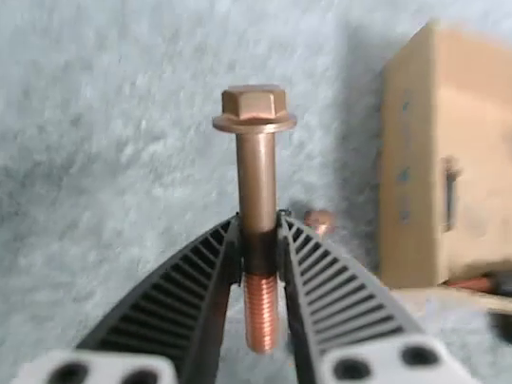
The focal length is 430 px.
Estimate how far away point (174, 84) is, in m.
0.26
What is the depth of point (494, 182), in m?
0.30
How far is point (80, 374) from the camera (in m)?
0.07
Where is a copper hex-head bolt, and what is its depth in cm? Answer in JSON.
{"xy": [256, 113], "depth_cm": 10.3}
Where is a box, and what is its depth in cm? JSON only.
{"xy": [470, 99], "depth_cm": 32.8}
